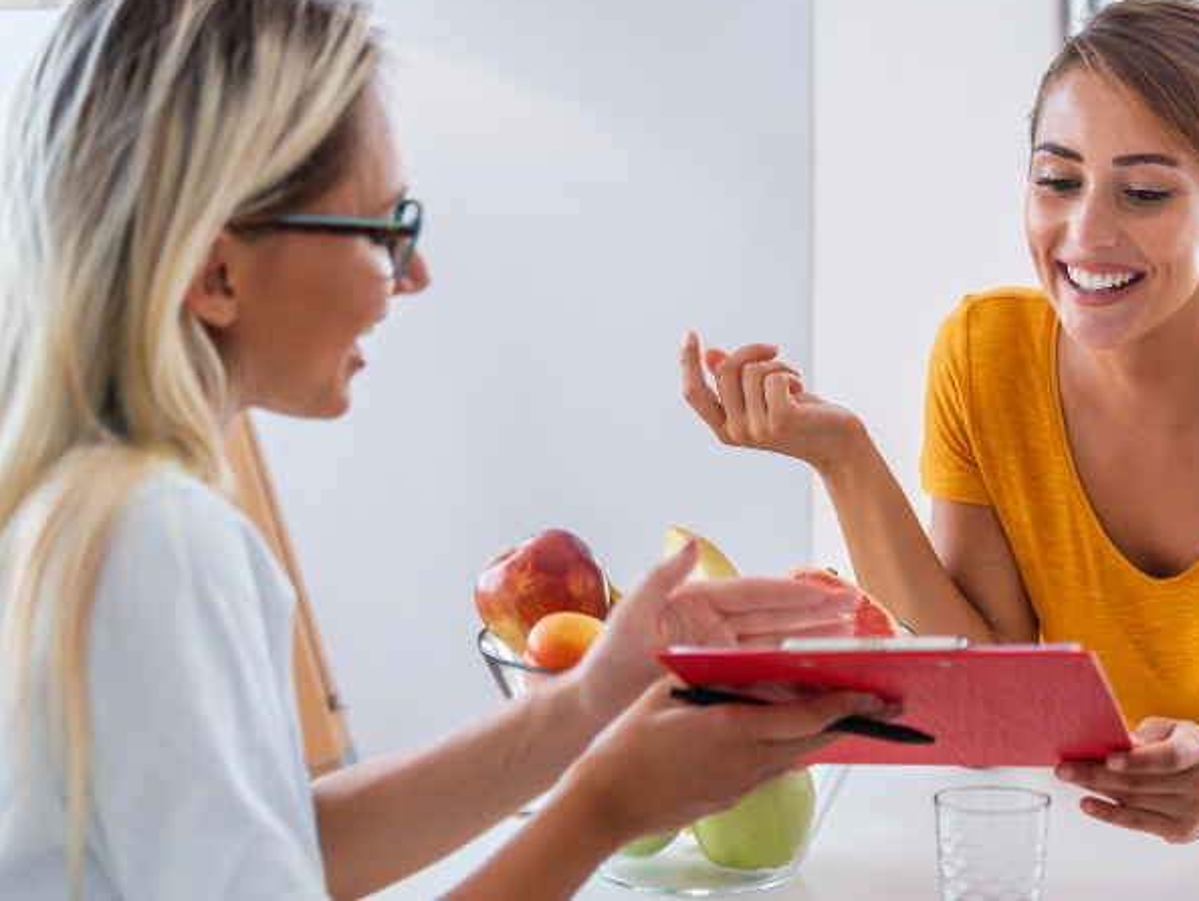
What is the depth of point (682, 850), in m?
0.985
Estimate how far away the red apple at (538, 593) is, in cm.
106.6
